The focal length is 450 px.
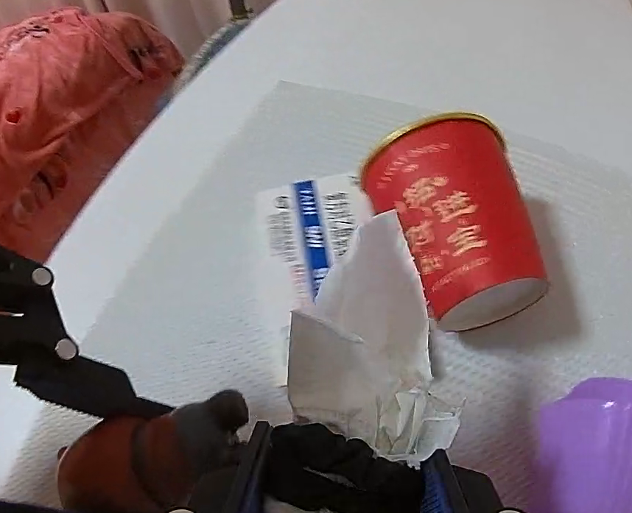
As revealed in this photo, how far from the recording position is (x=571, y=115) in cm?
27.5

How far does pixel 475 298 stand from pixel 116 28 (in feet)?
4.266

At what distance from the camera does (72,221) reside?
3.754 ft

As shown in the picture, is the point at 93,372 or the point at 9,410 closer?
the point at 93,372

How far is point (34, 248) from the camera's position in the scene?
1.031m

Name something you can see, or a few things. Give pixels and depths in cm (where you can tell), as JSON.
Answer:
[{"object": "purple plastic dish", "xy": [626, 448], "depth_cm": 10.6}, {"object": "black band", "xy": [341, 474]}, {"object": "crumpled white tissue wad", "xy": [363, 362], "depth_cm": 10.1}]

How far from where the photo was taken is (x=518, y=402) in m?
0.175

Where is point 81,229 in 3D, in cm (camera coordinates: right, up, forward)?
(-15.8, 2.3, 27.9)

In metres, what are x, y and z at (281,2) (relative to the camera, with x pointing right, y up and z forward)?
(-0.039, 0.273, 0.430)

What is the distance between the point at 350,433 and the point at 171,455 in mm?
54

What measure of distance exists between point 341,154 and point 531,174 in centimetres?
11.5

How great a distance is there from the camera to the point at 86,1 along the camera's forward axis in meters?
1.316

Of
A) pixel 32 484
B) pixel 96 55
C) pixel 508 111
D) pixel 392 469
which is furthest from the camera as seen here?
pixel 96 55

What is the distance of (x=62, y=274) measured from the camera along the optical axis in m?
0.259

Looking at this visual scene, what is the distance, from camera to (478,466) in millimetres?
162

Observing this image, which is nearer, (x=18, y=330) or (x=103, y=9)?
(x=18, y=330)

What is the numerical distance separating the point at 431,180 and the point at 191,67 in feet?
3.012

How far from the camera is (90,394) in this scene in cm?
12.4
